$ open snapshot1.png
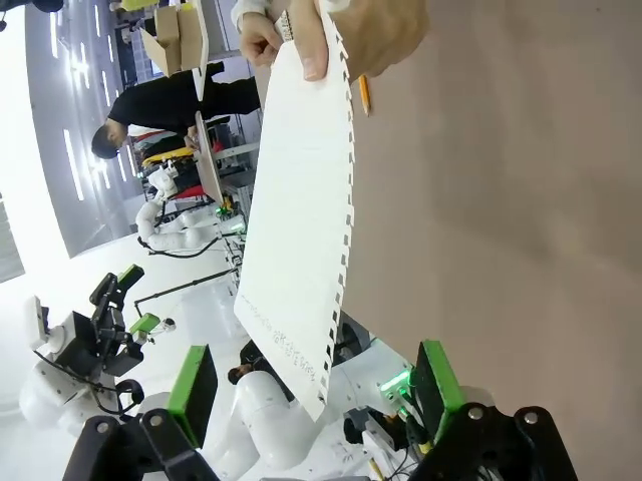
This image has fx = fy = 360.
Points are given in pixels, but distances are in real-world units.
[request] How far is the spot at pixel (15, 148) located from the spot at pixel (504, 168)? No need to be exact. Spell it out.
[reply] thirteen feet
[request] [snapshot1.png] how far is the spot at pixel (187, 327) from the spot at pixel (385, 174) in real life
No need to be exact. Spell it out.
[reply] ten feet
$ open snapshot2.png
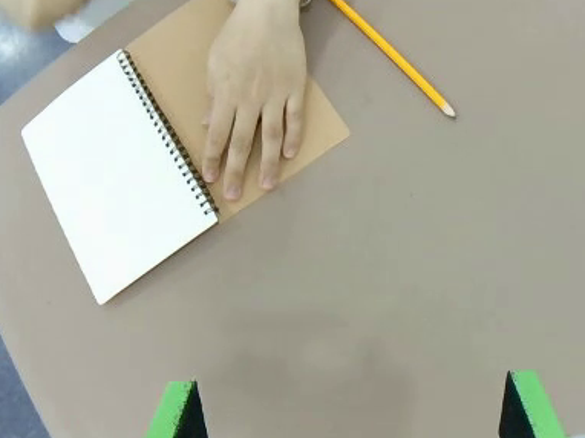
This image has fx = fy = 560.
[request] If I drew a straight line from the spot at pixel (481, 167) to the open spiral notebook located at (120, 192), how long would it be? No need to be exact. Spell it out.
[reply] one foot
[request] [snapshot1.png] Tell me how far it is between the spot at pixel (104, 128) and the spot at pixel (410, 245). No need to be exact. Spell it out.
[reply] seven feet
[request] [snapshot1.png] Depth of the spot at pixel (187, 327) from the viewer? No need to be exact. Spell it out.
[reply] ten feet
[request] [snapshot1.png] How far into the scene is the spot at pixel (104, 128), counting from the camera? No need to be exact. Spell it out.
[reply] six feet
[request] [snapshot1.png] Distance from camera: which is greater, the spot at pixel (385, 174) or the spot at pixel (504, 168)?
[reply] the spot at pixel (385, 174)
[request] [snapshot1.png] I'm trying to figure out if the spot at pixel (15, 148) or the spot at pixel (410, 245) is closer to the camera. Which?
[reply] the spot at pixel (410, 245)
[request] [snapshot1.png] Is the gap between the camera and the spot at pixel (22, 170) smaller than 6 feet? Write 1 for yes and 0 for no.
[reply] 0
